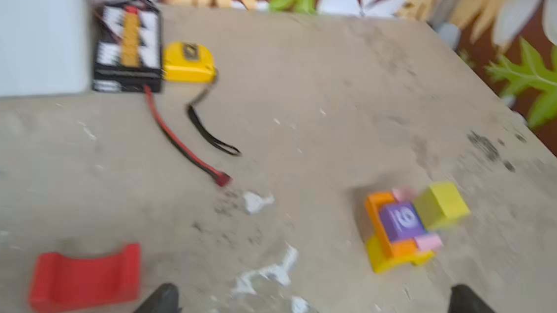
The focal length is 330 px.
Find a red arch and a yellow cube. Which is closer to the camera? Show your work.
Red arch: pixel (83, 279), depth ≈ 23.3 cm
Yellow cube: pixel (441, 206), depth ≈ 28.6 cm
Depths: 23.3 < 28.6
Answer: red arch
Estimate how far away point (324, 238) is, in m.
0.330
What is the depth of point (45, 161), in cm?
28.9
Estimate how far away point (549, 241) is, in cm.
43.7
